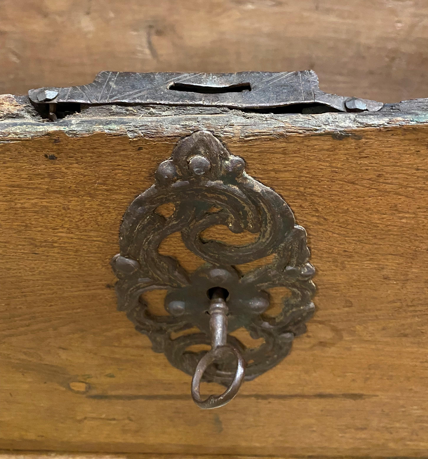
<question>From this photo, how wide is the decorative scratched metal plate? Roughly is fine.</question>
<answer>14 centimeters</answer>
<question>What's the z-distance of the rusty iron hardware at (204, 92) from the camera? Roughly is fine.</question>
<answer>47 centimeters</answer>
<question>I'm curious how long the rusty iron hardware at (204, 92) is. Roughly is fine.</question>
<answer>24 centimeters</answer>
